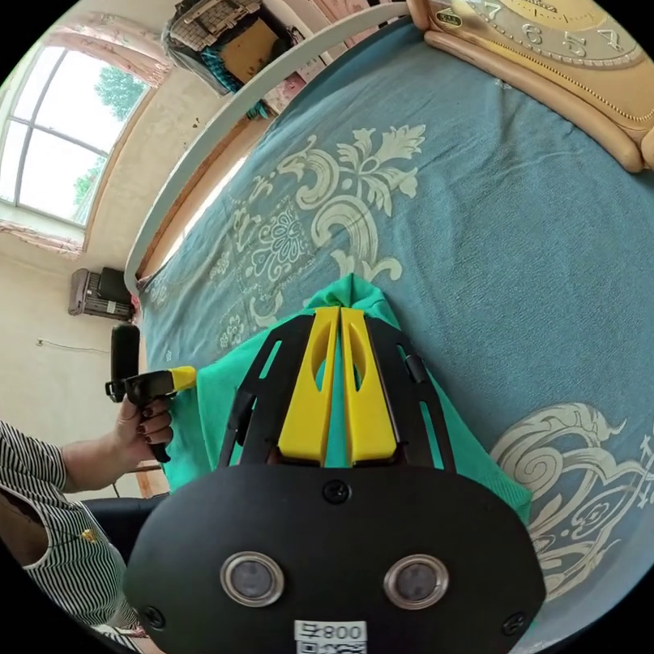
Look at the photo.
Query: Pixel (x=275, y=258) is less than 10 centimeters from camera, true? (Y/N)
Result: N
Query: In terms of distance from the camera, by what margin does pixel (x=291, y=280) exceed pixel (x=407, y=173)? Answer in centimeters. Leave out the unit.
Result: 7.0
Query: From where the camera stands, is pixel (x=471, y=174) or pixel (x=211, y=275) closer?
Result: pixel (x=471, y=174)
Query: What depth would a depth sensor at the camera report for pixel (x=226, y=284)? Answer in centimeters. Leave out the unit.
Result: 32.2
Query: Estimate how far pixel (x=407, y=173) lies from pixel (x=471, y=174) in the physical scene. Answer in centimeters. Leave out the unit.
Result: 6.3
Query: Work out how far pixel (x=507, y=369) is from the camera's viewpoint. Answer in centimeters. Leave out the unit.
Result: 12.9
